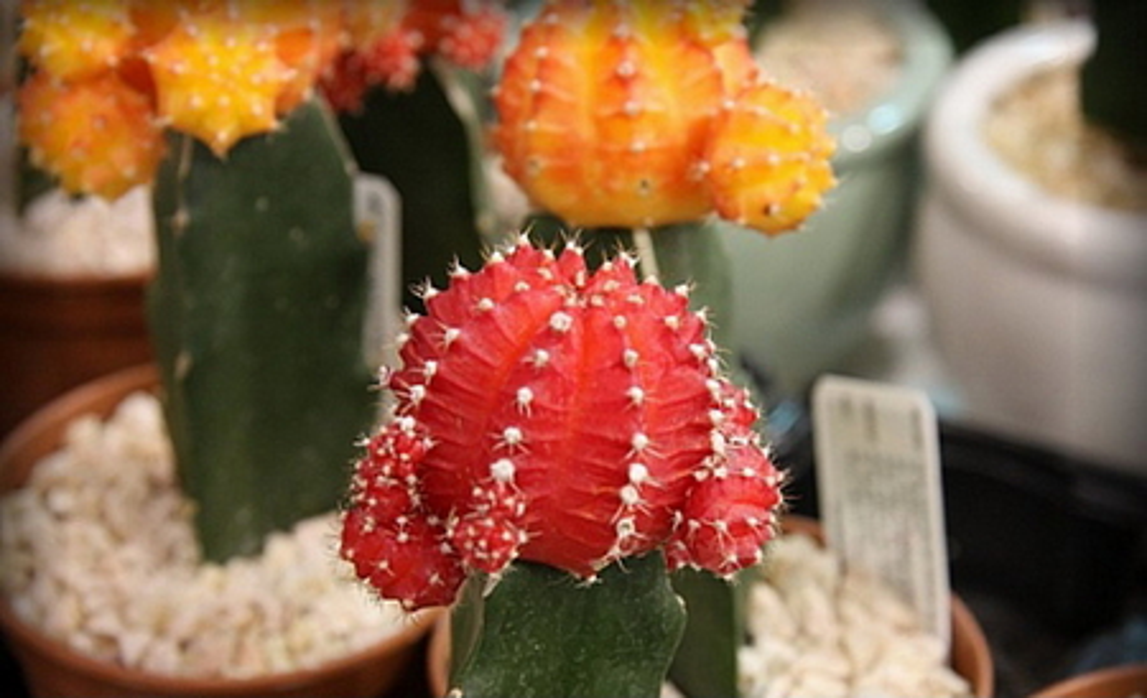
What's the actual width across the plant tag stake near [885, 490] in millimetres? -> about 18 mm
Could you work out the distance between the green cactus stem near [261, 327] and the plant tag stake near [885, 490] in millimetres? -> about 95 mm
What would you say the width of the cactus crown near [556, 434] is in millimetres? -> about 43 mm
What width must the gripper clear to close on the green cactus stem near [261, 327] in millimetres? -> about 30 mm
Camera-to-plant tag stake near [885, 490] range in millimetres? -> about 369 mm
